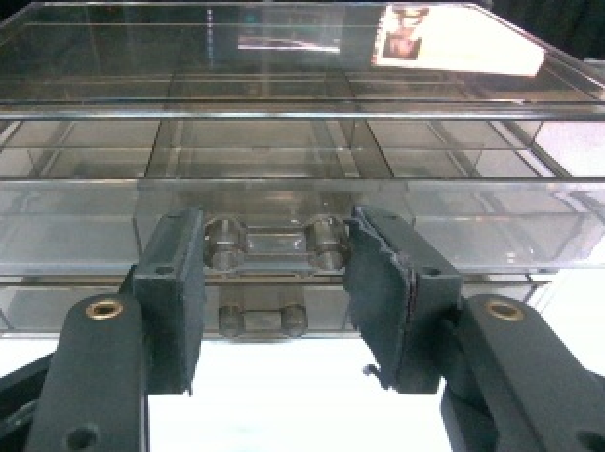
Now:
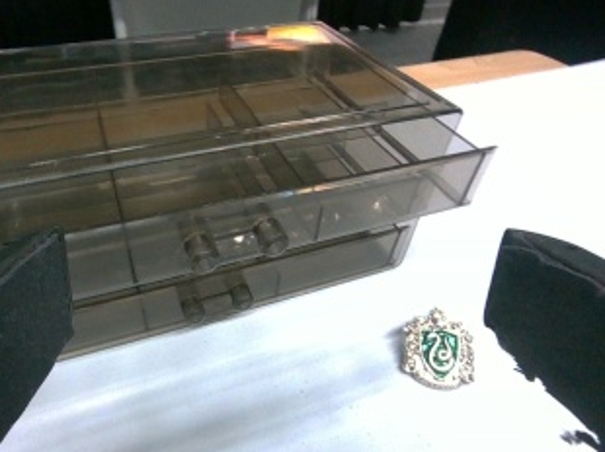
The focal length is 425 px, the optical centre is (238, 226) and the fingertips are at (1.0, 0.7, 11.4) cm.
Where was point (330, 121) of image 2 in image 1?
[456, 107]
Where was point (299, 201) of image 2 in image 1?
[378, 201]
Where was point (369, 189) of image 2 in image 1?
[496, 216]
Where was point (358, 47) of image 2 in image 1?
[527, 35]
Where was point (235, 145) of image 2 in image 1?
[313, 114]
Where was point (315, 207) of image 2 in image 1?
[403, 217]
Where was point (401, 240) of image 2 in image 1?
[535, 298]
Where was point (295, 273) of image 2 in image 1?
[372, 308]
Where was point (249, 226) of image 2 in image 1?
[301, 223]
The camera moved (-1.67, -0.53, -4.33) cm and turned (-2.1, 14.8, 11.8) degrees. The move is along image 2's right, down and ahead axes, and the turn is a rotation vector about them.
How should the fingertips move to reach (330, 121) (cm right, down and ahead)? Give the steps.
Match in image 1: (456, 107)
Lens distortion: small
With the camera's turn undone = (456, 107) rotated by (2.1, -14.8, -11.8) degrees = (306, 72)
Disparity in y = 72 − 121 = -49 px
Pixels from centre = 72 − 226 = -154 px
Depth = (focal length × move down − pixels from centre × move ahead) / disparity = (425 × (-0.53) − (-154) × (-4.33)) / (-49) = (-225.25 − 666.82) / (-49) = -892.07 / (-49) = 18.2 cm
Right of the camera = (x − centre x) × depth / focal length = (330 − 238) × 18.2 / 425 = 3.9 cm
Down from the camera = (y − centre y) × depth / focal length = (121 − 226) × 18.2 / 425 = -4.5 cm
From the fingertips = (right, down, depth) − fingertips = (3.9, -4.5, 18.2) − (1.0, 0.7, 11.4) = (2.9, -5.2, 6.8) cm
Is that point where the fingertips would close? no
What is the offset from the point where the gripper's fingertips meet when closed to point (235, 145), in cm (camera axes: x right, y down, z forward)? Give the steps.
Match in image 1: (313, 114)
Lens distortion: small
With the camera's turn undone = (313, 114) rotated by (2.1, -14.8, -11.8) degrees = (177, 96)
Disparity in x = 177 − 235 = -58 px
Pixels from centre = 177 − 238 = -61 px
Depth = (focal length × move right − pixels from centre × move ahead) / disparity = (425 × (-1.67) − (-61) × (-4.33)) / (-58) = (-709.75 − 264.13) / (-58) = -973.88 / (-58) = 16.8 cm
Right of the camera = (x − centre x) × depth / focal length = (235 − 238) × 16.8 / 425 = -0.1 cm
Down from the camera = (y − centre y) × depth / focal length = (145 − 226) × 16.8 / 425 = -3.2 cm
From the fingertips = (right, down, depth) − fingertips = (-0.1, -3.2, 16.8) − (1.0, 0.7, 11.4) = (-1.1, -3.9, 5.4) cm
Is that point where the fingertips would close? no
